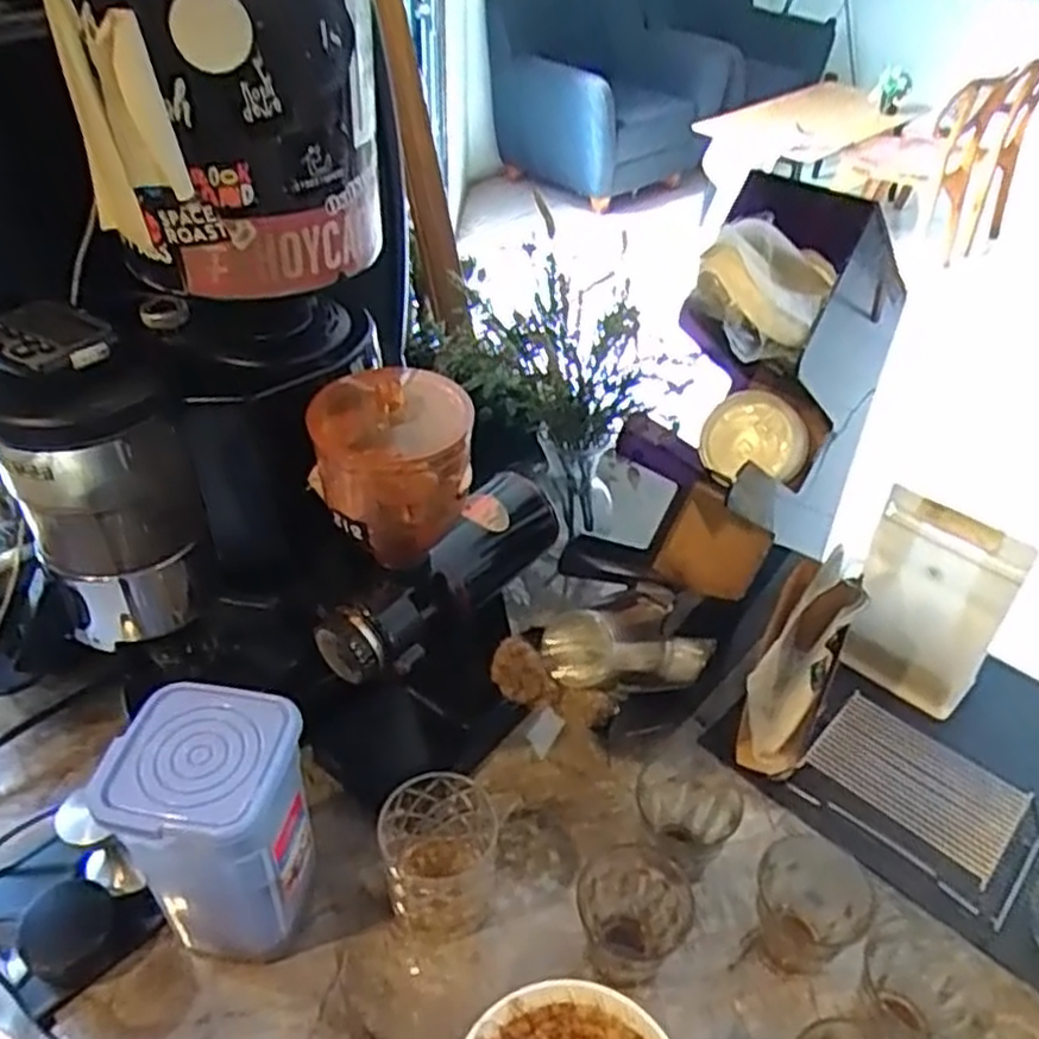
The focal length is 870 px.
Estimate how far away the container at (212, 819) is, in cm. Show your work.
Edges: (201, 683), (203, 954)
Actual size ≈ 18.6 cm
Size in the image = √((203 - 201)² + (954 - 683)²) = 271 px
Depth = focal length · actual size / size in the image = 870 · 18.6 / 271 = 59.7 cm
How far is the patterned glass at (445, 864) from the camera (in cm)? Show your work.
Edges: (436, 772), (436, 936)
Actual size ≈ 12.1 cm
Size in the image = 936 - 772 = 164 px
Depth = focal length · actual size / size in the image = 870 · 12.1 / 164 = 64.2 cm
